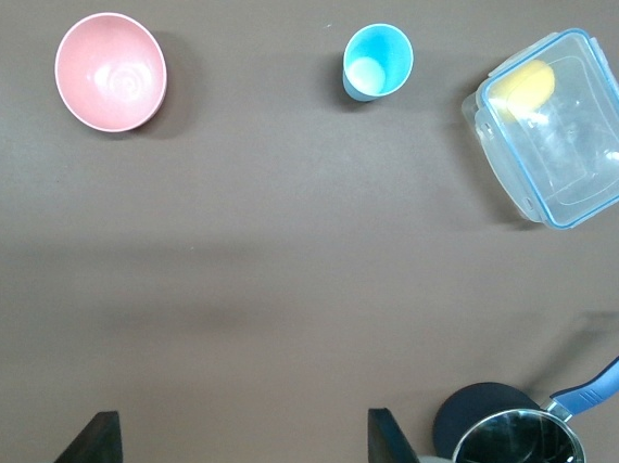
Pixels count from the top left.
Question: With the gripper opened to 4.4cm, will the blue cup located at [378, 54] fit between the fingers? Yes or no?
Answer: No.

